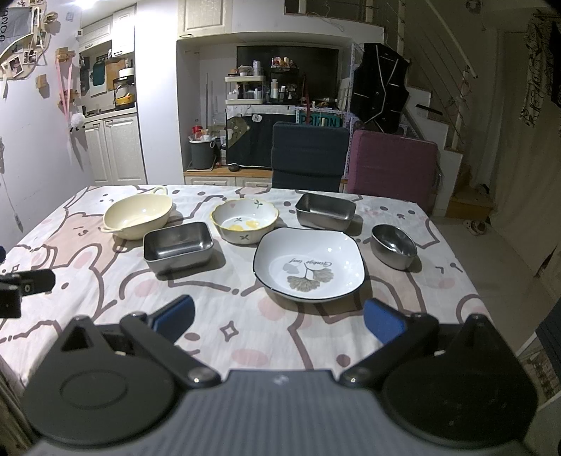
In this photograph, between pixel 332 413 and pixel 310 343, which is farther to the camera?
pixel 310 343

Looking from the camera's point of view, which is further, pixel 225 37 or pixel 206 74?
pixel 206 74

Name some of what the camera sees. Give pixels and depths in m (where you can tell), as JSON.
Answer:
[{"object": "white leaf-print plate", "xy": [310, 264], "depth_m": 0.498}, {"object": "small steel bowl", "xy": [394, 246]}, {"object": "square steel tray", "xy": [178, 246], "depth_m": 0.529}, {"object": "white flowered bowl", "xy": [245, 220], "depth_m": 0.621}]

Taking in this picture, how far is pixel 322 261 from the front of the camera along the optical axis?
0.502 meters

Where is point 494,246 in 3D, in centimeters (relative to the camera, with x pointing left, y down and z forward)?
(-207.2, 15.6, 190.8)

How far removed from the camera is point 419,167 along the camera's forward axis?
1933 millimetres

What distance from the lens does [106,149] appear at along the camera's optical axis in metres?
2.277

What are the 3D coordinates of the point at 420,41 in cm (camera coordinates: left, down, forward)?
(-116.6, -158.6, 155.7)

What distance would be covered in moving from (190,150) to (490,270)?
2.928 m

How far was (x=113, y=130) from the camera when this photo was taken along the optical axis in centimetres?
216.1

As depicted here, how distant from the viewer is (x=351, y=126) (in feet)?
6.524

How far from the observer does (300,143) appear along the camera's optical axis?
1294 mm

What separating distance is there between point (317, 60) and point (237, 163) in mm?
1271

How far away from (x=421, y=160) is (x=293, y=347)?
207.4 centimetres

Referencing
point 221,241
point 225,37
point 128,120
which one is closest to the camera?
point 221,241

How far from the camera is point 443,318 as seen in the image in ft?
1.233

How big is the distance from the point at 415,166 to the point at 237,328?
2.070 m

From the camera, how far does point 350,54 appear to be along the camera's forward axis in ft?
5.769
